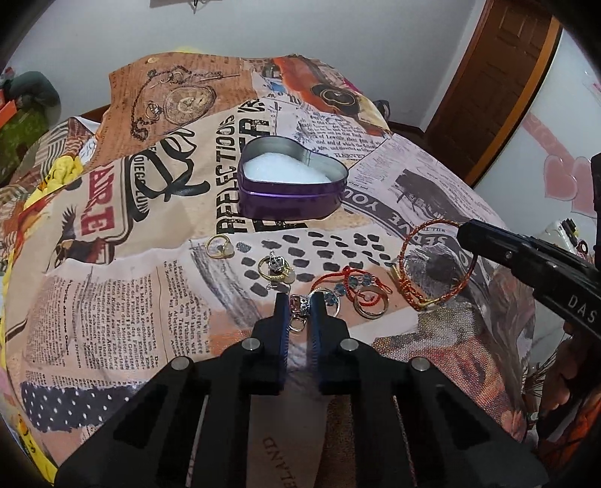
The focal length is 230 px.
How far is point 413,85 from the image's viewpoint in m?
1.464

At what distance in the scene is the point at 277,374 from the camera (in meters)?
0.069

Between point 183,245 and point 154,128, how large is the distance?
40.4cm

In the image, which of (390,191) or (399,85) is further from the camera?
(399,85)

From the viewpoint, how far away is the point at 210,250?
5.95 inches

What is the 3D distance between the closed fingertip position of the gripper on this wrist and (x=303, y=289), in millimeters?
15

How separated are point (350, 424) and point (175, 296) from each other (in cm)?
12.4

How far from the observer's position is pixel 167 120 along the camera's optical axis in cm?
39.4

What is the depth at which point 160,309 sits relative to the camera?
0.404 feet

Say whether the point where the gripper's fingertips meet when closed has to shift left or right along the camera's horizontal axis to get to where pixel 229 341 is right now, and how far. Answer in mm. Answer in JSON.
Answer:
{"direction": "left", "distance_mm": 37}

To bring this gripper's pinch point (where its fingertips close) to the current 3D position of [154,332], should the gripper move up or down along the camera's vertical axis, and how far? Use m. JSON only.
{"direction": "down", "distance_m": 0.022}

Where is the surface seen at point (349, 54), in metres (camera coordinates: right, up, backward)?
(0.323, 1.262, -1.157)

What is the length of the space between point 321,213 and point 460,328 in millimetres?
144

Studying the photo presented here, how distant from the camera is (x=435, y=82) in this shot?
1.448 m

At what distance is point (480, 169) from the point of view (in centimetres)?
90.0

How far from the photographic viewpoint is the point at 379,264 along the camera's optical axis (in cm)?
17.0

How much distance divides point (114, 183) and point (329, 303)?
0.238 meters

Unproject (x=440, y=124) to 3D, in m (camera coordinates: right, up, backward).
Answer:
(1.281, 1.088, -1.649)

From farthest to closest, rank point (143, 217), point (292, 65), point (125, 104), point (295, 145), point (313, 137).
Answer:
point (292, 65) > point (125, 104) > point (313, 137) > point (295, 145) > point (143, 217)

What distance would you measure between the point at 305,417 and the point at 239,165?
17.9 centimetres

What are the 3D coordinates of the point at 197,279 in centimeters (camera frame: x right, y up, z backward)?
(-6.5, -2.4, -13.3)

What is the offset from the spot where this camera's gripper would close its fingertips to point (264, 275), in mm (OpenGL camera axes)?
(-24, 13, -17)

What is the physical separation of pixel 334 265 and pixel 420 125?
7.922ft

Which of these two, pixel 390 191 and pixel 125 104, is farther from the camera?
pixel 125 104

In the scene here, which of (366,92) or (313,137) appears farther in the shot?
(366,92)

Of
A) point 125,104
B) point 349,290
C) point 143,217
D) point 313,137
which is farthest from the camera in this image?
point 125,104

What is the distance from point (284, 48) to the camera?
102.9 cm
